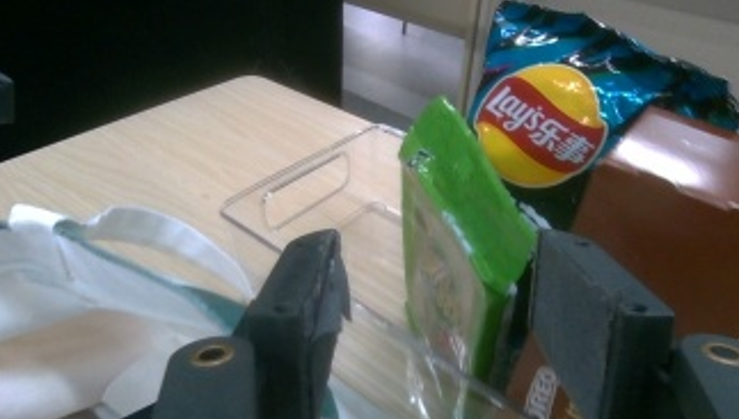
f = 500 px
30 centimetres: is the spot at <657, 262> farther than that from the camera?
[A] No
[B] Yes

A

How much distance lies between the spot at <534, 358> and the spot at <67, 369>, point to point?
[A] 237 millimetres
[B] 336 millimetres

A

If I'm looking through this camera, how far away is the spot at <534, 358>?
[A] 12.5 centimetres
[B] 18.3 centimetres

B

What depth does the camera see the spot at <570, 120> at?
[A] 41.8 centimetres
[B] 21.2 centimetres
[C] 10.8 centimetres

B

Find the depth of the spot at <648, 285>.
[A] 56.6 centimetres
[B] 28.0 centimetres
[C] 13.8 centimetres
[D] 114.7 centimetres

C

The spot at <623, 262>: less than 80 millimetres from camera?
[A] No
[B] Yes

A

